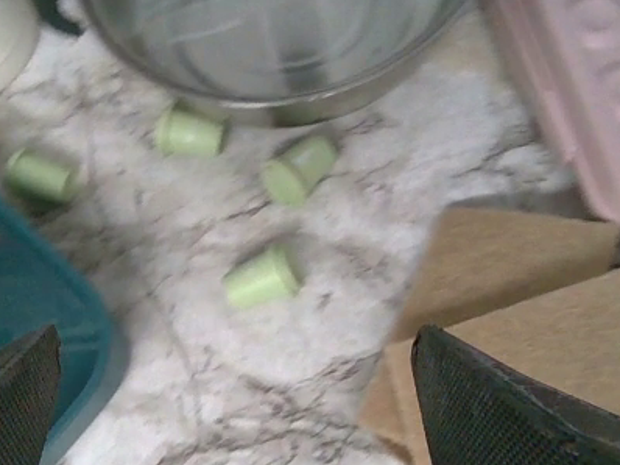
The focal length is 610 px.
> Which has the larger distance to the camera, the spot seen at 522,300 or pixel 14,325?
pixel 14,325
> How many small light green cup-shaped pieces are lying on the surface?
There are four small light green pieces on the surface.
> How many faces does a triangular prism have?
A triangular prism has five faces.
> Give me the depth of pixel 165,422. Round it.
37 cm
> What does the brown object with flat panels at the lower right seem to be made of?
Cardboard.
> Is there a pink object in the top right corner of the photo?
Yes, part of a pink object is visible in the top right corner.
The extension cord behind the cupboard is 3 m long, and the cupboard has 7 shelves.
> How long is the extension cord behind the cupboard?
The extension cord is 3 m long.
